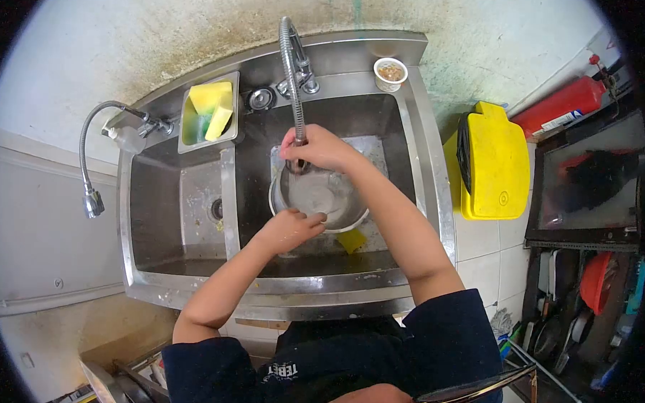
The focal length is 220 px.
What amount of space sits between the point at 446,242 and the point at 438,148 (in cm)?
20.3

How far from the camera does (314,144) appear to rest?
319 millimetres

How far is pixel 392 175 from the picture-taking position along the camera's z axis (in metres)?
0.719

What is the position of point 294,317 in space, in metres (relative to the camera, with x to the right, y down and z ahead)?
(-0.059, 0.255, 0.437)

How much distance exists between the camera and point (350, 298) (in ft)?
1.414

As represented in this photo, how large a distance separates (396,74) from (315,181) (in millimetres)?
340

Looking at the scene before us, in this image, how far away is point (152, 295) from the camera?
48.0 centimetres

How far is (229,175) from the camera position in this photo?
1.637 feet

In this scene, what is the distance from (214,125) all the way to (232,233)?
0.825ft

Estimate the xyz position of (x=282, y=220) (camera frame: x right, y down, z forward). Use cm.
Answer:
(-7.1, 3.4, 39.1)

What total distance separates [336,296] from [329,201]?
225 millimetres

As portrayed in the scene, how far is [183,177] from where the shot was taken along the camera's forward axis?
81.8cm

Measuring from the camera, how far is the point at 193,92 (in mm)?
408

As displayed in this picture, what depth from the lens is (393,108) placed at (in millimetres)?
521

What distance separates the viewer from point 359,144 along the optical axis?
763mm

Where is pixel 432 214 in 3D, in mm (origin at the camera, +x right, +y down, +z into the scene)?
(234, 26, 428)
